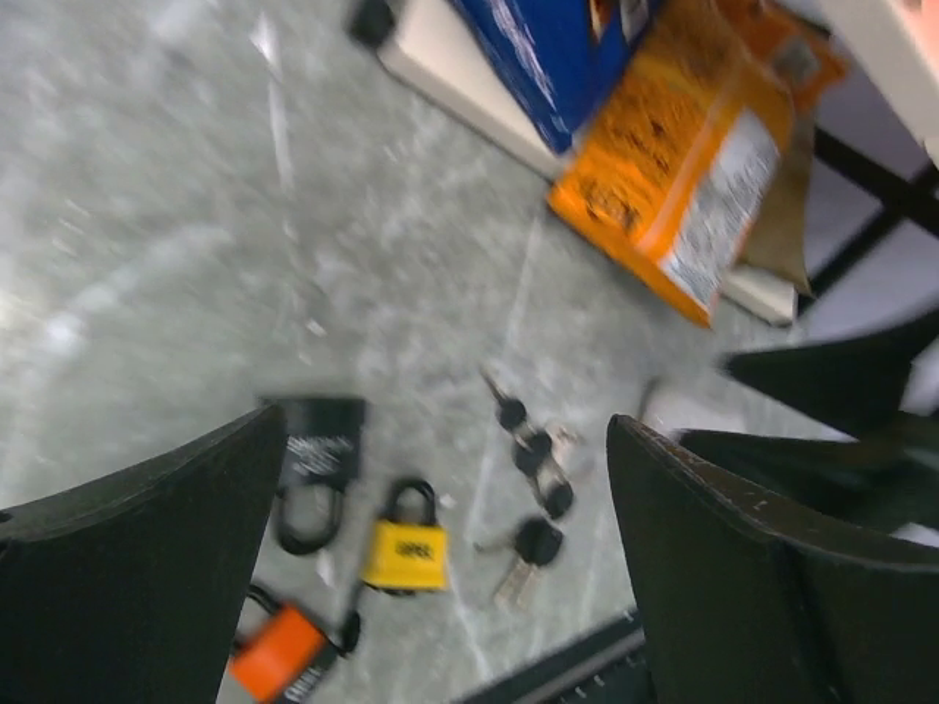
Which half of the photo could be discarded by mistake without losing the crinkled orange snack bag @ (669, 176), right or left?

Left

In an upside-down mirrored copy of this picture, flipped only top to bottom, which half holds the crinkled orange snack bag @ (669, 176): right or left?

Right

